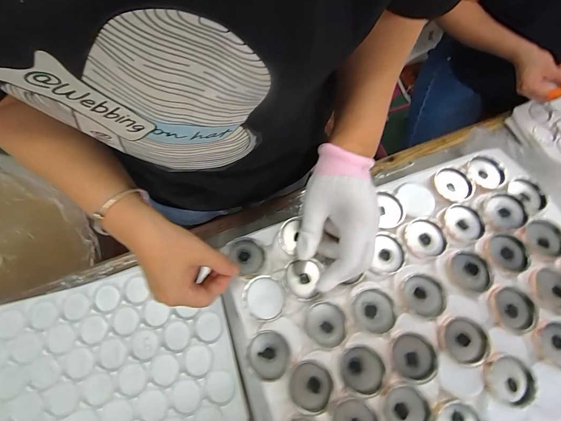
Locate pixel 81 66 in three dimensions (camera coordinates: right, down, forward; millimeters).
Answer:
(-110, -79, 153)

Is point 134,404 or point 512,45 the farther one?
point 512,45

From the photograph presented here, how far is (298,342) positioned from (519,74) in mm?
743

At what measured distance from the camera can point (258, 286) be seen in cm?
35.0

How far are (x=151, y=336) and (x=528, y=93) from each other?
0.902 meters

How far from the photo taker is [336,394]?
318 millimetres

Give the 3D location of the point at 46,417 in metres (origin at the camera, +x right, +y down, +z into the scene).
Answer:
(-0.382, 0.336, 0.466)

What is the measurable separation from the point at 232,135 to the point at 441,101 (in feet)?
2.744

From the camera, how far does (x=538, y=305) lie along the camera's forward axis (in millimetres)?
363

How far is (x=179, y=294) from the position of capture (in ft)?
0.949

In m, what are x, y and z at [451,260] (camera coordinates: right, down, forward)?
(0.199, 0.057, 0.367)

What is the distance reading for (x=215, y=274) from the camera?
1.115 feet

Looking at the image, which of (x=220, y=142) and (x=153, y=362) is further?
(x=153, y=362)

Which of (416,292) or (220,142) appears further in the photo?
(416,292)

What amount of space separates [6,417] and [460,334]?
680 mm

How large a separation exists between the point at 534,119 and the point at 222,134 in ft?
2.637

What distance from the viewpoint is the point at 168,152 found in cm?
24.2

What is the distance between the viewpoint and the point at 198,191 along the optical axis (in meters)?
0.376

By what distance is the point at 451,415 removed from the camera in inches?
12.57

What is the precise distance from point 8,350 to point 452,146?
972 mm

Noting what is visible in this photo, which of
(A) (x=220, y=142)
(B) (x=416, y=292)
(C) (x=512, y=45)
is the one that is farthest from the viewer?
(C) (x=512, y=45)

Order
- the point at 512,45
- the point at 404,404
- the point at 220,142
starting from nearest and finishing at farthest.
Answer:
1. the point at 220,142
2. the point at 404,404
3. the point at 512,45

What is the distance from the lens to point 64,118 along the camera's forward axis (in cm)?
19.1
